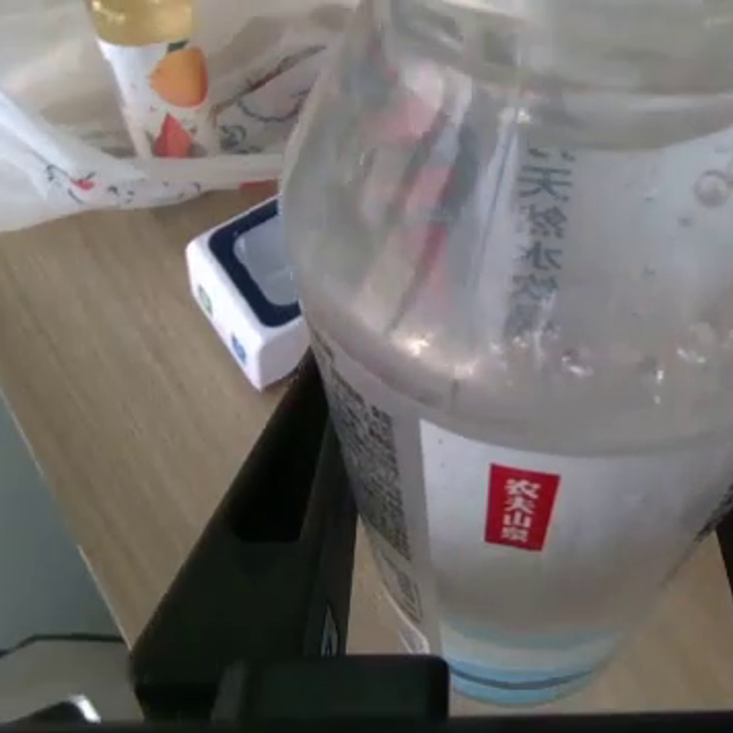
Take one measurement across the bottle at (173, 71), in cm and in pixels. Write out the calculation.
Physical size ~ 5.7 cm
Edge pixels: (118, 84), (205, 65)
Size in the image = sqrt((205 - 118)**2 + (84 - 65)**2) = 89 px
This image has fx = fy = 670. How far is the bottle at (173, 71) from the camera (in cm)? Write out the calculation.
Distance from the camera = focal length * physical size / size in the image = 670 * 5.7 / 89 = 42.9 cm
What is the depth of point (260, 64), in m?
0.60
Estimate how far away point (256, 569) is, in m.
0.08
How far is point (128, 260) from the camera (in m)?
0.49
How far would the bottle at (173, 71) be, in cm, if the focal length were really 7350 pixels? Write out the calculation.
Distance from the camera = focal length * physical size / size in the image = 7350 * 5.7 / 89 = 470.7 cm
